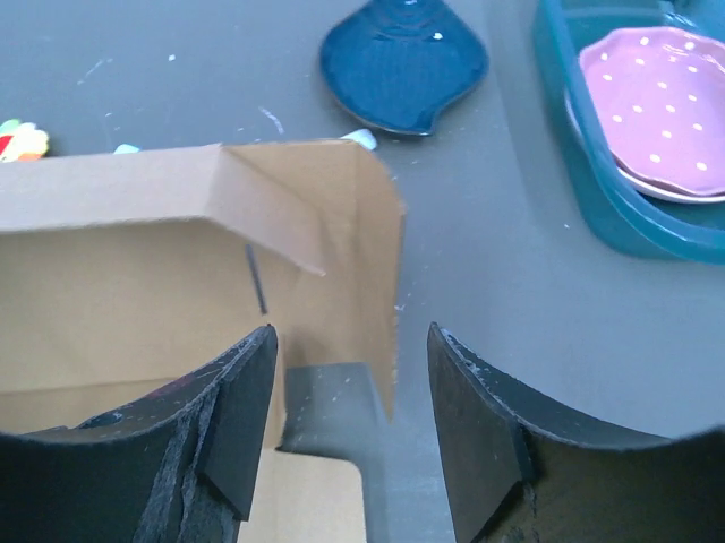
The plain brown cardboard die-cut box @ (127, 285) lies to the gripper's left.
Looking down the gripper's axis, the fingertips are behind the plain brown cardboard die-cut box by 8.1 cm.
